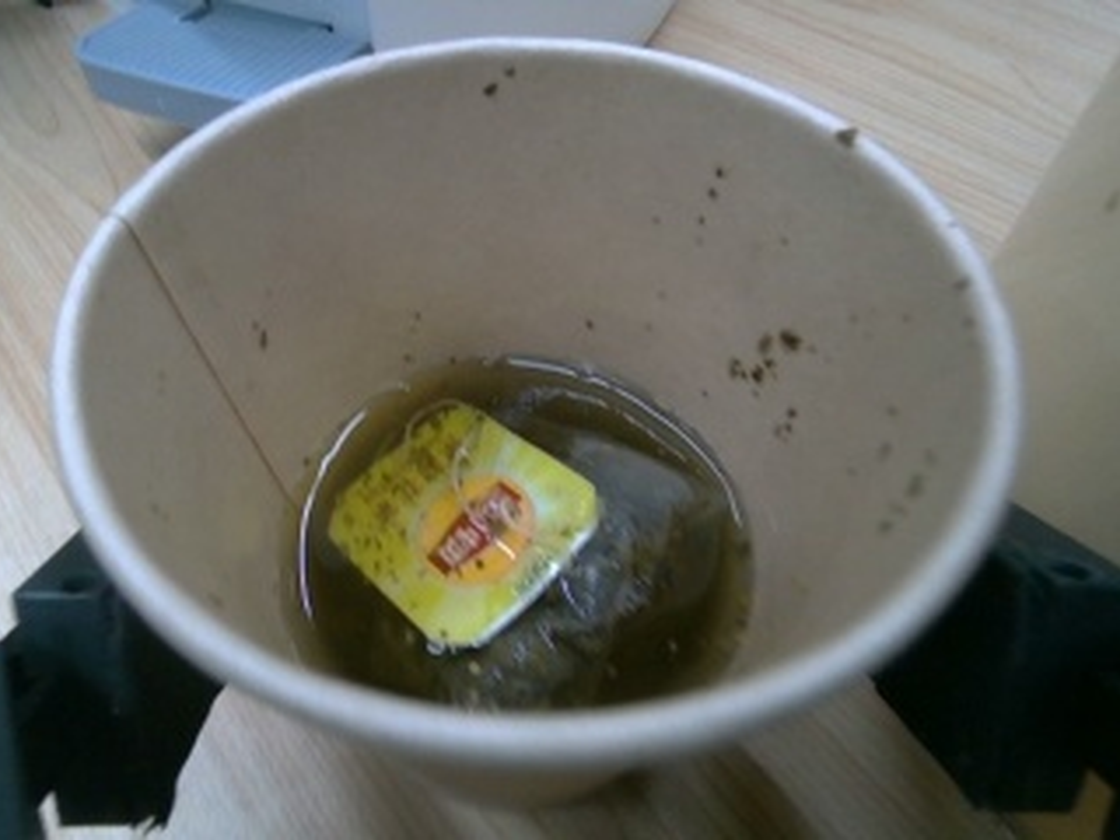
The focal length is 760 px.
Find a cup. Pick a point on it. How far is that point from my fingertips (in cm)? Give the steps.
Where the fingertips would meet: at (527, 463), depth: about 11.2 cm
Cup: at (589, 204), depth: about 8.3 cm
Ahead = object depth - fingertip depth = 8.3 - 11.2 = -2.9 cm
Right of the fingertips: about 0.5 cm
Down from the fingertips: about -3.0 cm
Distance = sqrt(ahead^2 + right^2 + down^2) = sqrt((-2.9)^2 + 0.5^2 + (-3.0)^2) = 4.2 cm
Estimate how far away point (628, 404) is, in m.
0.10
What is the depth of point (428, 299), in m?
0.09
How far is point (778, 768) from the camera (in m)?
0.12
